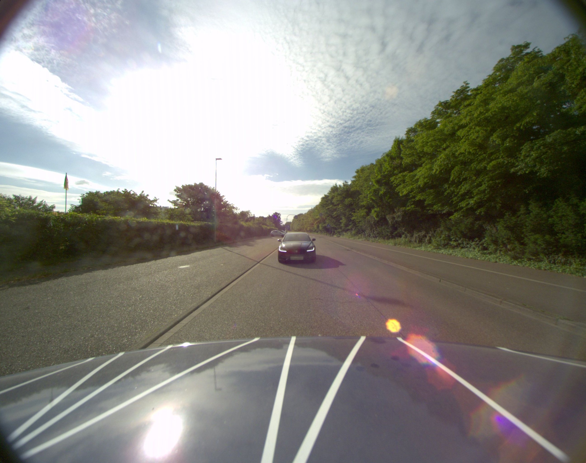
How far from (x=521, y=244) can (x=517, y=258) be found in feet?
4.18

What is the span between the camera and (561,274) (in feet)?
22.8

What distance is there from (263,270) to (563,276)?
34.0ft

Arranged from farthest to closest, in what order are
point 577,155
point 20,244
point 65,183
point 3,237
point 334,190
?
point 334,190 → point 65,183 → point 577,155 → point 20,244 → point 3,237

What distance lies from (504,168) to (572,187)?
2.46m

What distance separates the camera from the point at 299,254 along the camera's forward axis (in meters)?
9.67

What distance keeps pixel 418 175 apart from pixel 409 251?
5524mm

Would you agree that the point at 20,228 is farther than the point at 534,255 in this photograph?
No

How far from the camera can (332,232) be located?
6215cm

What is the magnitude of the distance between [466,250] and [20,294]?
17.9 meters

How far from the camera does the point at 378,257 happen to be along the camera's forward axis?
12.6m

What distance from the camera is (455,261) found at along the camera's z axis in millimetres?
10200

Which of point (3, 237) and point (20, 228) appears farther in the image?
point (20, 228)

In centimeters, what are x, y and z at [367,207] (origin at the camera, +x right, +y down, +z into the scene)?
(1252, -447, 3531)

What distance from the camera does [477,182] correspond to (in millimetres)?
10881

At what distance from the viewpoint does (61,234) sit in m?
7.86

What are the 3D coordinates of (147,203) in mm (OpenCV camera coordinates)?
(-18019, -3747, 25247)

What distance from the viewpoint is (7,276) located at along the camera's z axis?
6072 mm

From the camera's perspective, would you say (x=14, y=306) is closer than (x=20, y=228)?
Yes

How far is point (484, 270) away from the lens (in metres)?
7.90

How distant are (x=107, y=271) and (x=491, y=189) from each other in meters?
18.0

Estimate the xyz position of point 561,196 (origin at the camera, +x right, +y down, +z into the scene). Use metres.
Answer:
(10.97, -1.54, 8.44)

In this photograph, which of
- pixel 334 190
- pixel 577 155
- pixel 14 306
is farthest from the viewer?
pixel 334 190
